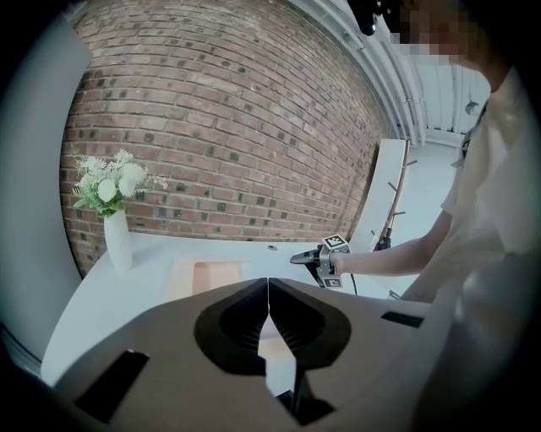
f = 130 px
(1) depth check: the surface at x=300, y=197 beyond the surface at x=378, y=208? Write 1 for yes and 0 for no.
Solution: 0
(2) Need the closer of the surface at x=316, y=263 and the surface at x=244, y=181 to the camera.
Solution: The surface at x=316, y=263.
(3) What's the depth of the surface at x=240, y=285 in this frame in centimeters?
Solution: Around 8.9 cm.
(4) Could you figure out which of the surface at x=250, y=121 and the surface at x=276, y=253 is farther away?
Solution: The surface at x=276, y=253.
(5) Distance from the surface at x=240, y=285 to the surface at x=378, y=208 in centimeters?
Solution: Around 143.4 cm.
